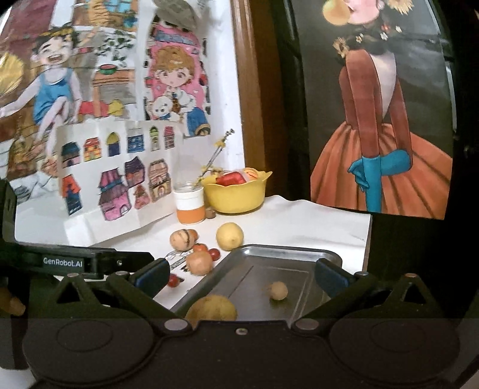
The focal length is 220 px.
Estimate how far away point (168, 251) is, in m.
0.454
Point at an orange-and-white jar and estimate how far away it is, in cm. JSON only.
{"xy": [191, 206], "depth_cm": 57.2}
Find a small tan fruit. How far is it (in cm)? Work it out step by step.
Location: (278, 290)
Endpoints: (268, 292), (288, 290)
Size in pixels = √((288 - 268)² + (292 - 290)²) = 20 px
True size ≈ 2.7 cm
Depth = focal length × true size / size in pixels = 220 × 2.7 / 20 = 29.7 cm
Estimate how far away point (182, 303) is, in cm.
28.2
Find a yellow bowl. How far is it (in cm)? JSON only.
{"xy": [236, 193], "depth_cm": 58.0}
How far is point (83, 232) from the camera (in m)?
0.380
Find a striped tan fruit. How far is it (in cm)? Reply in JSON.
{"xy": [183, 239], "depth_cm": 43.5}
